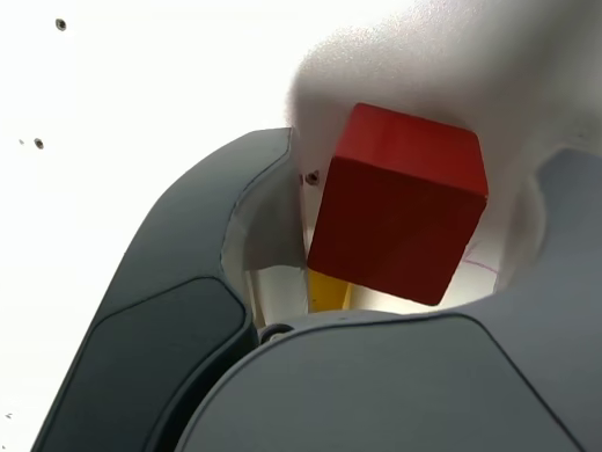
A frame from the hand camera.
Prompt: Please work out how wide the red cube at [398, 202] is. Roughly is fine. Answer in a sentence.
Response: My estimate is 4 centimetres.

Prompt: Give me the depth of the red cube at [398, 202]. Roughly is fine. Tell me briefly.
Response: Around 11 centimetres.

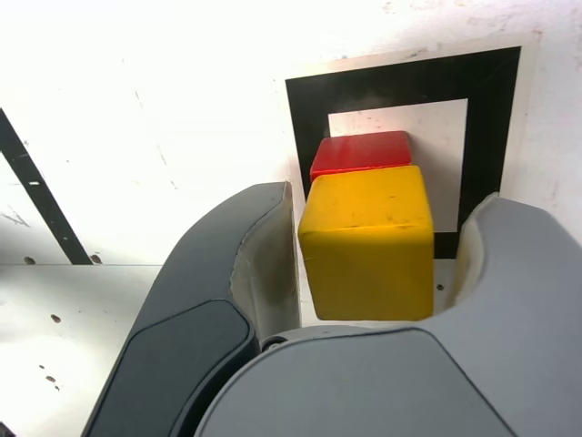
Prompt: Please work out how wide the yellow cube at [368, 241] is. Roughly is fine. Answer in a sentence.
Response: My estimate is 4 centimetres.

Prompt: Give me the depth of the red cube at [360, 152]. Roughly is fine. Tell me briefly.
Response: Around 15 centimetres.

